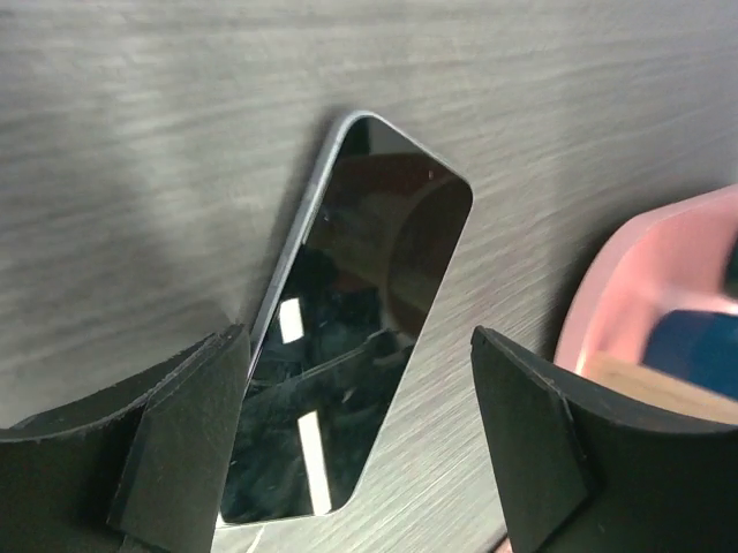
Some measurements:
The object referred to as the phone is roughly sixteen centimetres long.
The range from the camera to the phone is seventeen centimetres.
